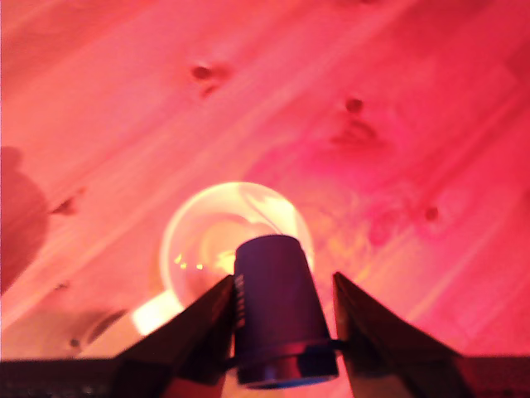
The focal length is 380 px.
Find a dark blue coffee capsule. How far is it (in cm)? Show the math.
Position in the image: (280, 319)
Opposite edges: (235, 318), (320, 305)
Apparent span = √((320 − 235)² + (318 − 305)²) = 86 px
True span ≈ 2.5 cm
Distance = focal length × true span ÷ apparent span = 380 × 2.5 ÷ 86 = 11.0 cm
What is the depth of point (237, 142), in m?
0.302
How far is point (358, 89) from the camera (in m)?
0.321
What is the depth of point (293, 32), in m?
0.328
